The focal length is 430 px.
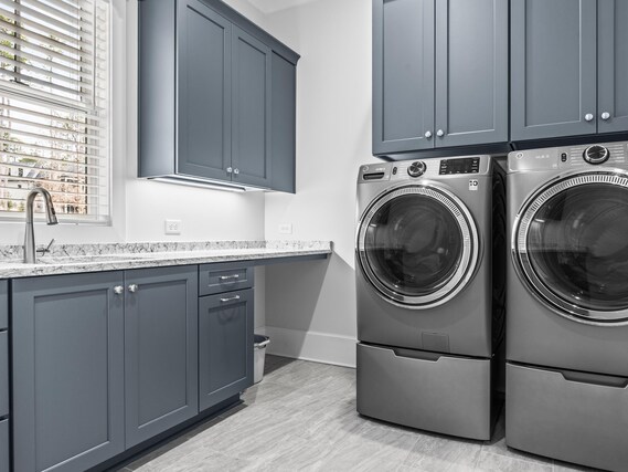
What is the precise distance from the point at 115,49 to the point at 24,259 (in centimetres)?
134

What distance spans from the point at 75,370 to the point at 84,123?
143 cm

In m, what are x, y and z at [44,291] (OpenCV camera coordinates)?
(-0.97, 0.20, 1.57)

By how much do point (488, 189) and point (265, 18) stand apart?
2.75 metres

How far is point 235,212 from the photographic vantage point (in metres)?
3.45

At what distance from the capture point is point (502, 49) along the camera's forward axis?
229cm

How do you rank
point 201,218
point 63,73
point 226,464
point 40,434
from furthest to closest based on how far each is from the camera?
point 201,218 > point 63,73 > point 226,464 > point 40,434

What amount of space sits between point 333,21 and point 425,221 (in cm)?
212

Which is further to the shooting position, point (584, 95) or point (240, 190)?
point (240, 190)

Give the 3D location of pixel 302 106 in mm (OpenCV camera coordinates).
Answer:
(-91, -1090, 3622)

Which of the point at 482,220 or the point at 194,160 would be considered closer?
the point at 482,220

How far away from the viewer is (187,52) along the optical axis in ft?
8.30

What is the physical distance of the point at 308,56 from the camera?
360 centimetres

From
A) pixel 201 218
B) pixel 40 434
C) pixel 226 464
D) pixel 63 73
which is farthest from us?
pixel 201 218

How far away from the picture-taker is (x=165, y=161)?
2527mm

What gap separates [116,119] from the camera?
2536 mm

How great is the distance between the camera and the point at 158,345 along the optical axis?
2.00 m

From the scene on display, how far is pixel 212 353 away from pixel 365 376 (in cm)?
85

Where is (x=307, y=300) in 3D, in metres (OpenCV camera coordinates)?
(-0.05, 0.54, 3.60)

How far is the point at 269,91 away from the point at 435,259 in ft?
6.21

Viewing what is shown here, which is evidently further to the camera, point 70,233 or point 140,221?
point 140,221

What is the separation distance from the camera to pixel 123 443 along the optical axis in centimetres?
186

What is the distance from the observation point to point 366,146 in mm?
3333
